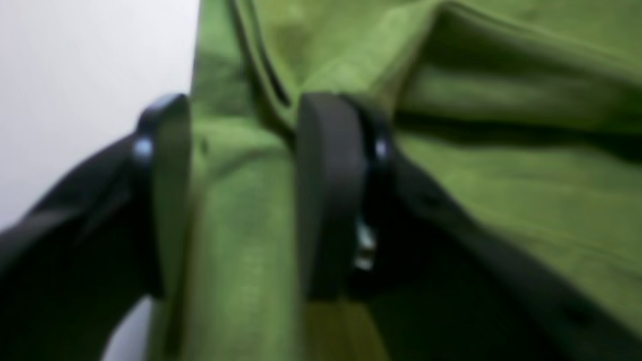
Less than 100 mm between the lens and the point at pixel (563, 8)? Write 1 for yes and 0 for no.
0
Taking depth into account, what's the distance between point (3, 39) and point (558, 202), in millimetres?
176 mm.
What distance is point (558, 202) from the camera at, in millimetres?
155 mm.
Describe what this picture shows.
Two dark gripper fingers are up close against folded green fabric, with a pale surface on the left.
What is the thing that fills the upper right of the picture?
Green fabric
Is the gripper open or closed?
Partly open
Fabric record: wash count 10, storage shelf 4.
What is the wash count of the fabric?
10
